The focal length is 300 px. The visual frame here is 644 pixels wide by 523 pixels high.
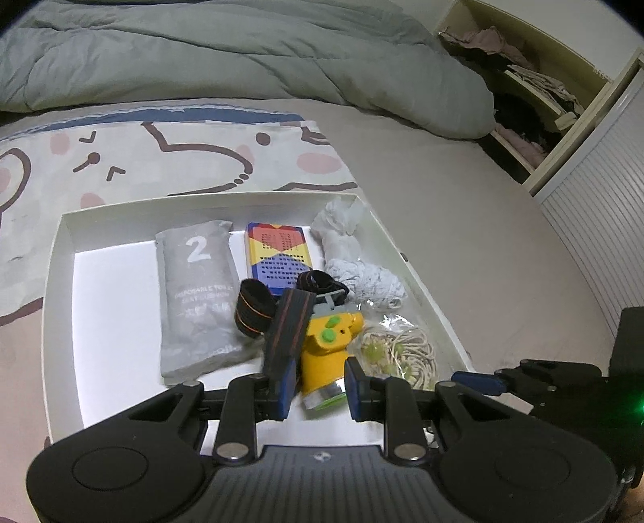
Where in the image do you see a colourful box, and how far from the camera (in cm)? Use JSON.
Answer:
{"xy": [278, 254], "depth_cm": 27.6}

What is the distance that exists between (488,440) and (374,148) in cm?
61.8

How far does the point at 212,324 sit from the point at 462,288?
13.98 inches

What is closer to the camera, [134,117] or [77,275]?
[77,275]

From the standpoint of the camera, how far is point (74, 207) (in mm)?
233

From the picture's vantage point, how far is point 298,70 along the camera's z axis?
521 mm

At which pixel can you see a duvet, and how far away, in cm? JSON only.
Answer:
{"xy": [242, 52], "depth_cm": 44.7}

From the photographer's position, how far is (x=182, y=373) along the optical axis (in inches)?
7.42

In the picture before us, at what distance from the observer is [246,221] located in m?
0.294

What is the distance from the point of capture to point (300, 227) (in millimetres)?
331

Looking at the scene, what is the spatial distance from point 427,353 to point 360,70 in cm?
68.2

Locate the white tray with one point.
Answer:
[56, 282]

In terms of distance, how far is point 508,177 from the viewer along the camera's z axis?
88.4 cm

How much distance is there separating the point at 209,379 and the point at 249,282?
3.08 inches

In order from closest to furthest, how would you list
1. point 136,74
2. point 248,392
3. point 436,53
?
point 248,392
point 136,74
point 436,53

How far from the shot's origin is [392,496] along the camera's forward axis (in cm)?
4.7

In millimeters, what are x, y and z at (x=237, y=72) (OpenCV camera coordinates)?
(-166, -439, 460)

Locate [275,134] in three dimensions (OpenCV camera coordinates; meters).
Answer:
(-0.071, -0.246, 0.416)

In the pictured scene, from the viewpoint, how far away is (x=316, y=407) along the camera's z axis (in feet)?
0.672

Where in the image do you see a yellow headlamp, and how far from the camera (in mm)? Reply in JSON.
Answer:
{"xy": [326, 350], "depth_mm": 204}

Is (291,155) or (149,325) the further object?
(291,155)
